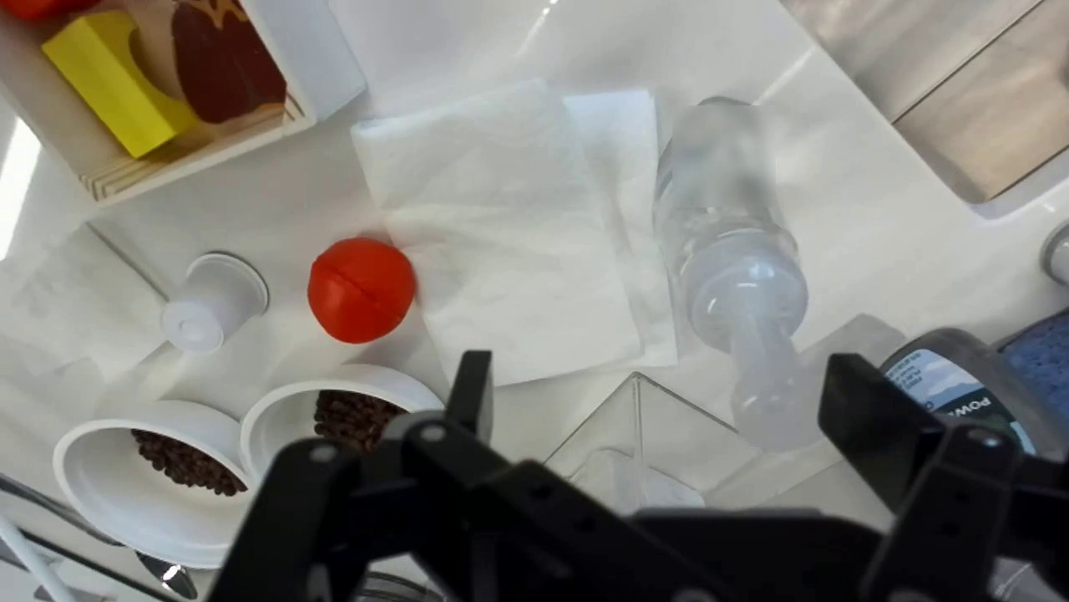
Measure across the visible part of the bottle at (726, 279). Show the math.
Physical span: about 4.5 cm
Endpoints: (675, 294), (797, 260)
Apparent span = sqrt((797 - 675)^2 + (294 - 260)^2) = 127 px
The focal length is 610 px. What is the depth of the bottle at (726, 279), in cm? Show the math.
Distance = focal length * physical span / apparent span = 610 * 4.5 / 127 = 21.6 cm
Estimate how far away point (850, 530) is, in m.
0.093
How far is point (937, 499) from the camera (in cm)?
9.0
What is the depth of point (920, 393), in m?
0.336
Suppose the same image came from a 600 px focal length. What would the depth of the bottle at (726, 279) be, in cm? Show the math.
Distance = focal length * physical span / apparent span = 600 * 4.5 / 127 = 21.3 cm
